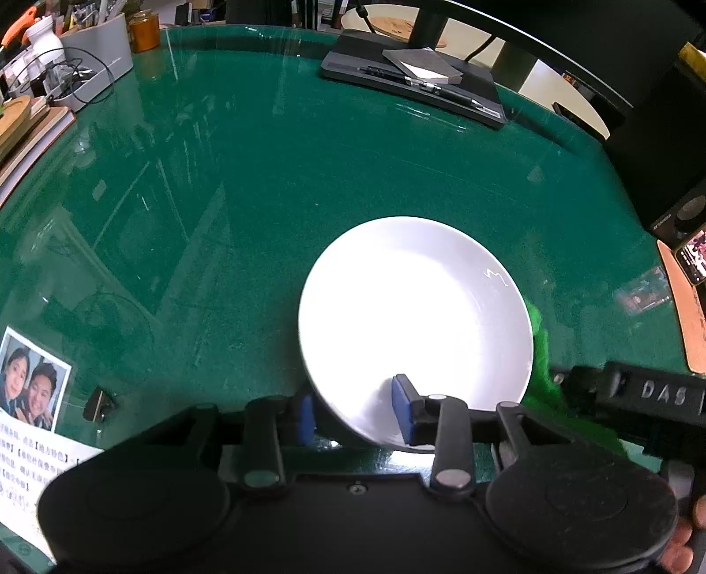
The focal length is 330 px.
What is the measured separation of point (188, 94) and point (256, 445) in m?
0.34

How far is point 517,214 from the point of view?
253 millimetres

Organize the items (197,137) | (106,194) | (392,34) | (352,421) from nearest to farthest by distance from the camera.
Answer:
1. (352,421)
2. (106,194)
3. (197,137)
4. (392,34)

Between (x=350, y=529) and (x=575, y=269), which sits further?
(x=575, y=269)

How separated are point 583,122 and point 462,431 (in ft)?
2.54

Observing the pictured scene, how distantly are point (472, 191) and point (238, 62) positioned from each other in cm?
30.0

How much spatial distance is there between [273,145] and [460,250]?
17.0 centimetres

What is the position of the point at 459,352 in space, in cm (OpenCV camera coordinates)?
(5.0, 2.3, 15.6)

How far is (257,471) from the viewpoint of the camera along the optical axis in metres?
0.06

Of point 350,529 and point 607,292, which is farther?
point 607,292

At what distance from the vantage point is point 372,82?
28.5 cm

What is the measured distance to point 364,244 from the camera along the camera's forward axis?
0.486 ft

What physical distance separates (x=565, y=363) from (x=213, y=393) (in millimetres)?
231

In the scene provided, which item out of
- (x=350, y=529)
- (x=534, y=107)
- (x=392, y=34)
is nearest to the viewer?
(x=350, y=529)

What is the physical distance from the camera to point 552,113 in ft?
1.29

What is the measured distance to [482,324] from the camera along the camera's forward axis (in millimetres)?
158

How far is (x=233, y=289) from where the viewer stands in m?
0.18

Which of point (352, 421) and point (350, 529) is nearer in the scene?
point (350, 529)

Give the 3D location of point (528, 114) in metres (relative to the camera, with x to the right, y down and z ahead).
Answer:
(0.242, -0.272, 0.361)

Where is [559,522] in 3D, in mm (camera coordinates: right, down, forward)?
(36, 38, 40)

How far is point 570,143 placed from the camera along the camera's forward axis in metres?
0.36

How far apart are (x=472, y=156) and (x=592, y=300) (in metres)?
0.17

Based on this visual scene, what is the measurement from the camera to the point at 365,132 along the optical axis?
10.08 inches
